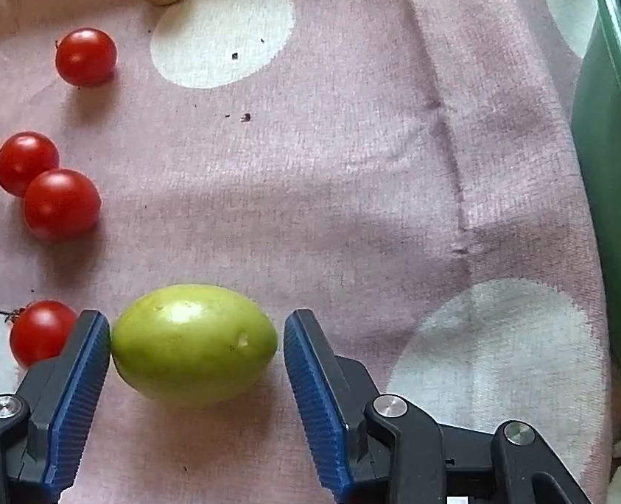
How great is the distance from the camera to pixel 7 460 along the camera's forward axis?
5.8cm

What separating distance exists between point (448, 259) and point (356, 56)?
0.292 feet

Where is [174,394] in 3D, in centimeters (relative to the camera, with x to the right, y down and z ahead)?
(-3.3, 3.7, 10.8)

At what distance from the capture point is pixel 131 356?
0.350ft

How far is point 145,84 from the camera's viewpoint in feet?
0.58

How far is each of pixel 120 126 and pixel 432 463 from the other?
6.60 inches

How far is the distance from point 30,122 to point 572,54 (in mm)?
246

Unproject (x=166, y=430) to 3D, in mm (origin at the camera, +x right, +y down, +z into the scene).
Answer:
(-44, 59, 135)

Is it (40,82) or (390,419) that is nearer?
(390,419)

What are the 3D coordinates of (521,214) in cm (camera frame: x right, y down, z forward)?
(6.0, -0.9, 11.9)

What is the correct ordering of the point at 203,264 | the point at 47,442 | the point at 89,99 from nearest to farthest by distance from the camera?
the point at 47,442 → the point at 203,264 → the point at 89,99

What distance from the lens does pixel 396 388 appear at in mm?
128

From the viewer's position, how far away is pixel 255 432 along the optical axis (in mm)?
132

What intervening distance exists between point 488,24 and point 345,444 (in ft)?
0.45

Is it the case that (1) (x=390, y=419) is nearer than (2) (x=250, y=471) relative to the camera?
Yes

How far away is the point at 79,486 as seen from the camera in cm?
12.7

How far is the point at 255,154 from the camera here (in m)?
0.16

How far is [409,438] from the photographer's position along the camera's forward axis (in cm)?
7.6

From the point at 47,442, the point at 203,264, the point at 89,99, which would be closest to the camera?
the point at 47,442

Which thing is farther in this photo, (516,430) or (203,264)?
(203,264)

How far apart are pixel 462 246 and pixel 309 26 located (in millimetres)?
113

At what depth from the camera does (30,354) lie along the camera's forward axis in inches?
4.92

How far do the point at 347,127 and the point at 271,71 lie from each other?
0.139 feet
